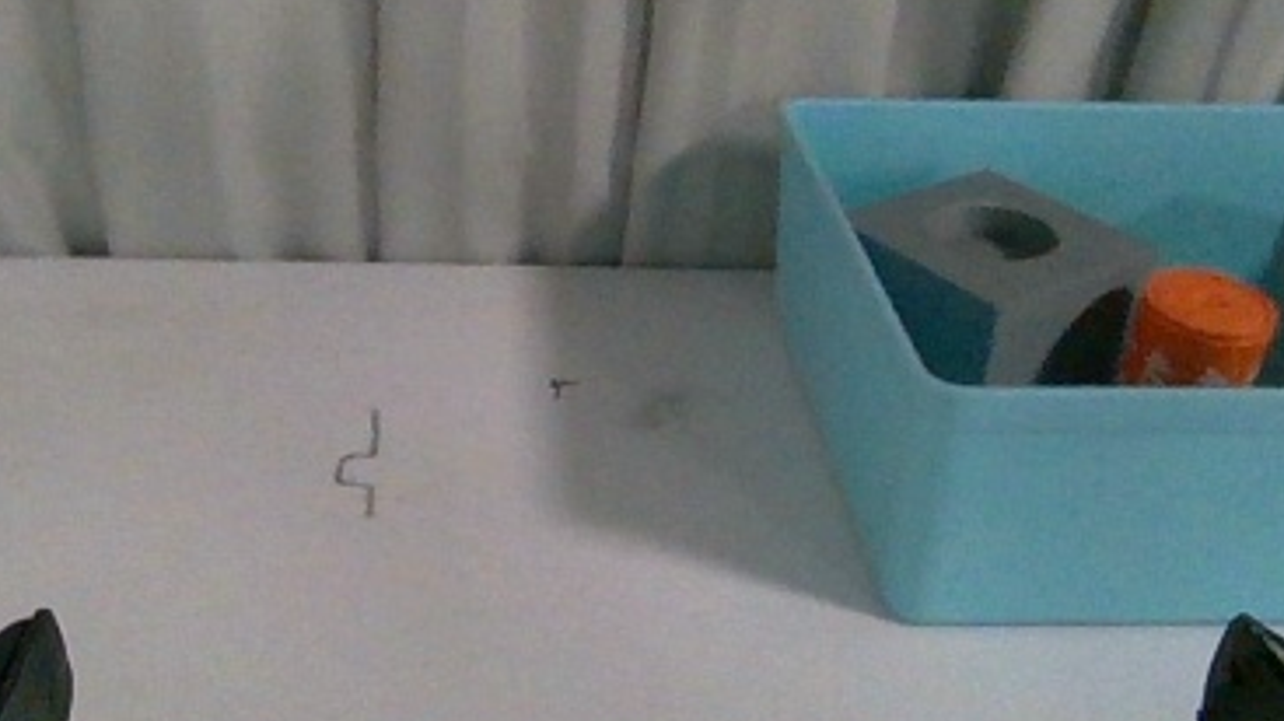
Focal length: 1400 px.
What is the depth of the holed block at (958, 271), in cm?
53.2
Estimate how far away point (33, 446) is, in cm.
56.4
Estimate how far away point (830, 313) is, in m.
0.538
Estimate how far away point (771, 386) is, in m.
0.606
